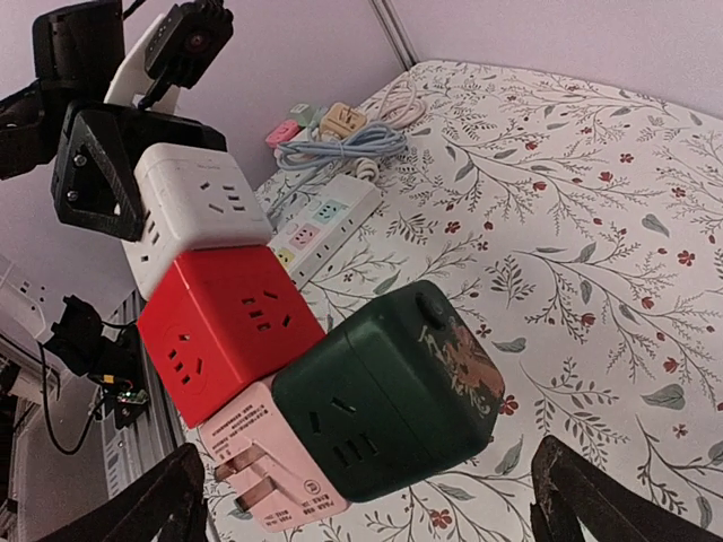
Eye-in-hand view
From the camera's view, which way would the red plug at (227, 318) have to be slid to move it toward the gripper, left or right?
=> right
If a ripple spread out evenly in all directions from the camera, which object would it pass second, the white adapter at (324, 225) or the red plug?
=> the white adapter
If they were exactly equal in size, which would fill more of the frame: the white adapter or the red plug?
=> the red plug
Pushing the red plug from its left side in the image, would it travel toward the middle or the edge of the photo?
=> the middle
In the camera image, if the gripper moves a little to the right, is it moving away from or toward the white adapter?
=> away from
